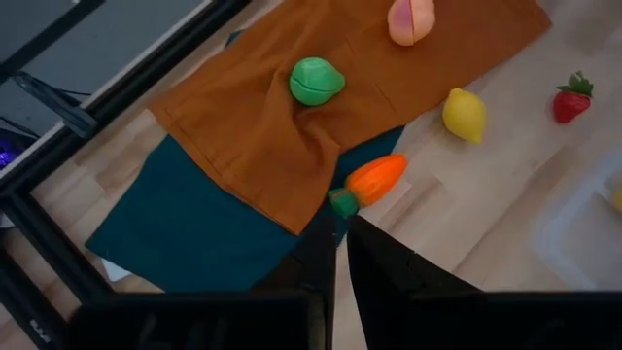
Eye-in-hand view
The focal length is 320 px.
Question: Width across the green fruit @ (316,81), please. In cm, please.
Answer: 5.0

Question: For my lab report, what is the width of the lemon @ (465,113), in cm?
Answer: 4.5

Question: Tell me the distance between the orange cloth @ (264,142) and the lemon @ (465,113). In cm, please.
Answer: 21.3

